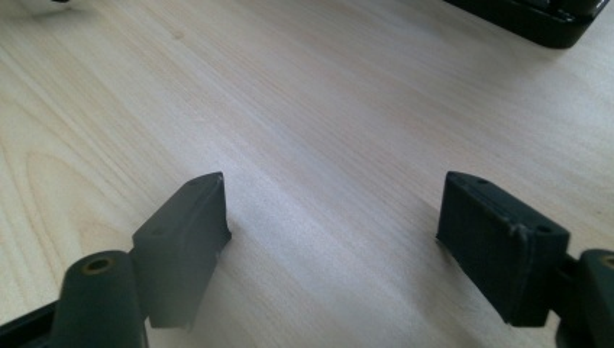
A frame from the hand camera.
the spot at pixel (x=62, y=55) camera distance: 5.9in
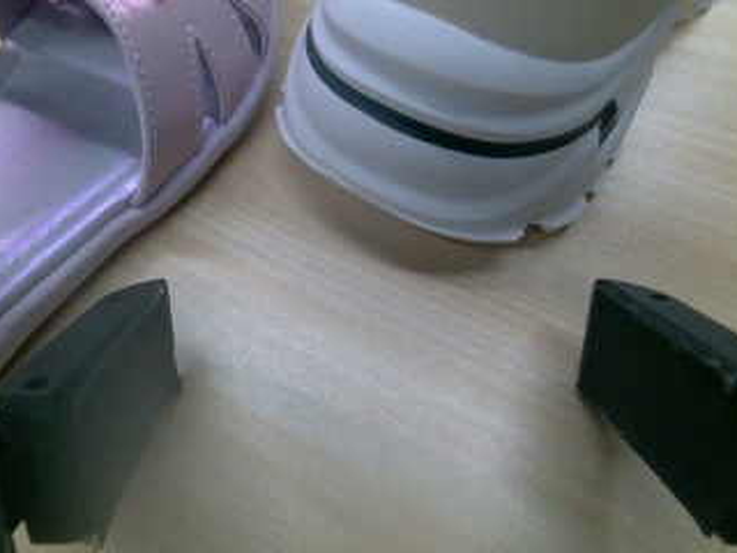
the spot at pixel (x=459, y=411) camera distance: 3.9in
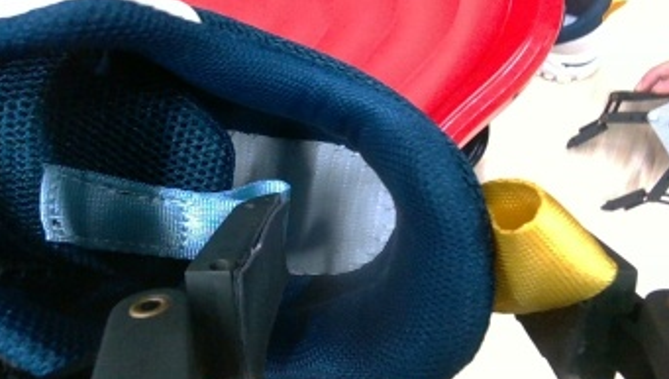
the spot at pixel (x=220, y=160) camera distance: 4.8in
